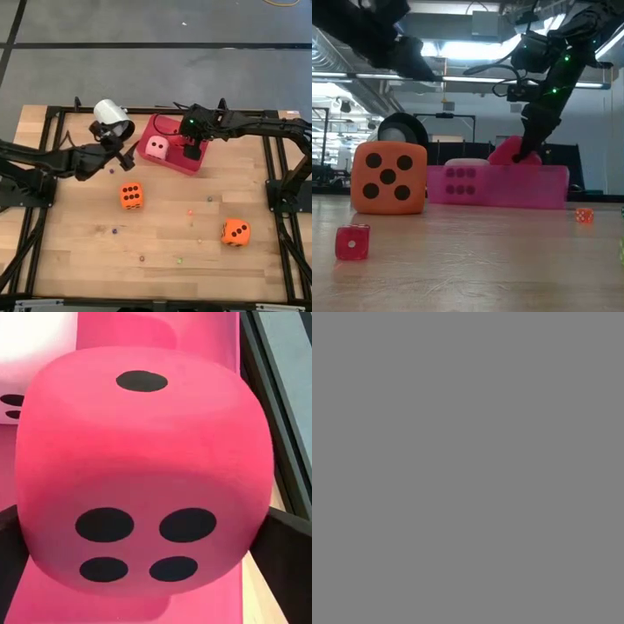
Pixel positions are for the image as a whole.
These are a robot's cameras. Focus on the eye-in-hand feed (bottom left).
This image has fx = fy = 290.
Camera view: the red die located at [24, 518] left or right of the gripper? Left.
